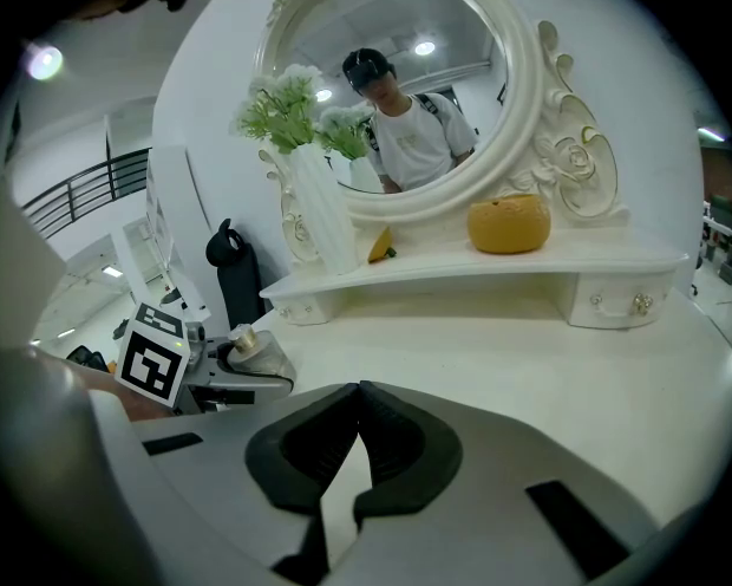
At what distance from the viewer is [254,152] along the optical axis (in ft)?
1.46

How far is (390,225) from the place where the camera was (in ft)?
0.94

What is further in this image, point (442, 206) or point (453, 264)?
point (442, 206)

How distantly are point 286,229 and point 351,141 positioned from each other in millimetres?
259

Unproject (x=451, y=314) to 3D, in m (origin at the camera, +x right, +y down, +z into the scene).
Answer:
(0.127, 0.032, 0.249)

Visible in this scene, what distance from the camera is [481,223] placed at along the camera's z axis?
0.17 metres

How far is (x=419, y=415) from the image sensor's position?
6.8 centimetres

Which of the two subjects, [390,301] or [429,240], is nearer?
[429,240]

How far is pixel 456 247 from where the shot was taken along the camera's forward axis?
9.19 inches

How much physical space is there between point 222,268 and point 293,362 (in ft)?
2.73

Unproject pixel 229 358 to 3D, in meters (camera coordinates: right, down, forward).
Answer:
(-0.166, 0.080, 0.179)

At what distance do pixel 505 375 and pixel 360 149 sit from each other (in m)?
0.48

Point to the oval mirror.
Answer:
(399, 101)

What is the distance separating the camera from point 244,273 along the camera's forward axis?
2.041 ft

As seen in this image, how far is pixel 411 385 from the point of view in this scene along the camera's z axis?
0.17m

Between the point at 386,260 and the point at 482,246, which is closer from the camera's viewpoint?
the point at 482,246

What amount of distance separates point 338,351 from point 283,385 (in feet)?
0.32

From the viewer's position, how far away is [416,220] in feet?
0.87
